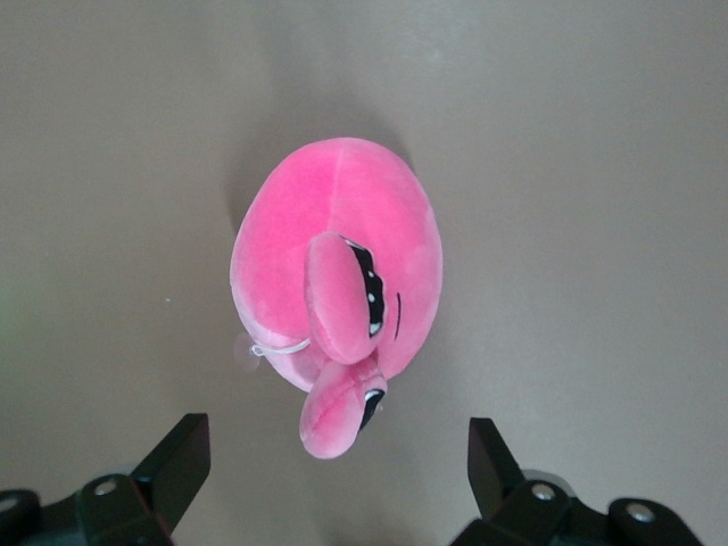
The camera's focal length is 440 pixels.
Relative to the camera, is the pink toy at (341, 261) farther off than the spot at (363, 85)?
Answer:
no
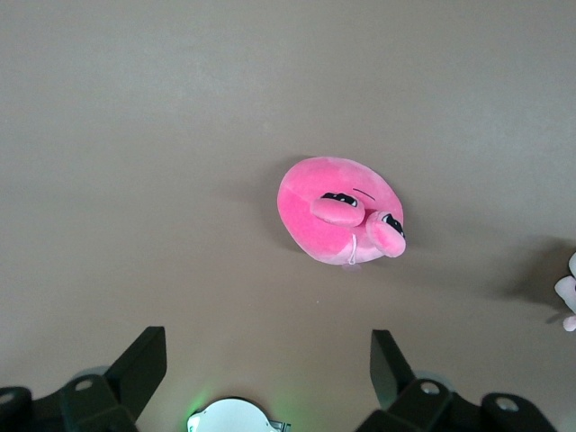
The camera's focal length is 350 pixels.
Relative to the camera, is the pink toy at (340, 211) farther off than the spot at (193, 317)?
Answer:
no
